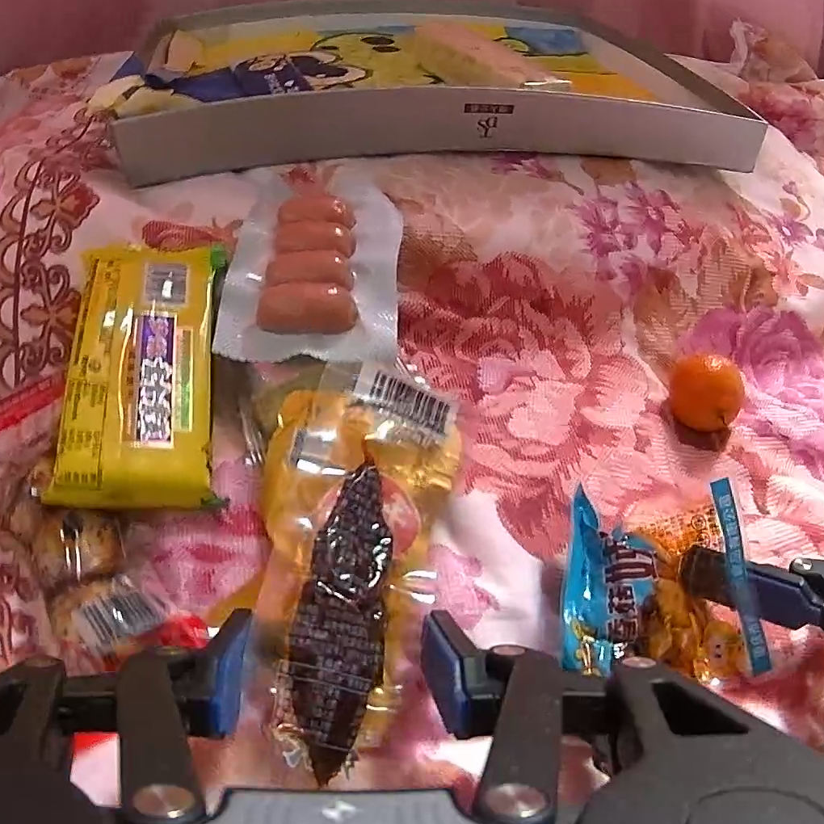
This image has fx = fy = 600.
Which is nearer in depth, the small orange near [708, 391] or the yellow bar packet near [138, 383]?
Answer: yellow bar packet
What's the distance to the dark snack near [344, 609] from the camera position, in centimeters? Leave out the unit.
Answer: 14.2
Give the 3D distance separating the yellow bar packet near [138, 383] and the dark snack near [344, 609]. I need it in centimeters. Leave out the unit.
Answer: 10.6
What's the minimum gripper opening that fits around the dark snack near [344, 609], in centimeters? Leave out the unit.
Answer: 2.2
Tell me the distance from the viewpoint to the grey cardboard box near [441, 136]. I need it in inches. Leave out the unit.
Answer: 9.4
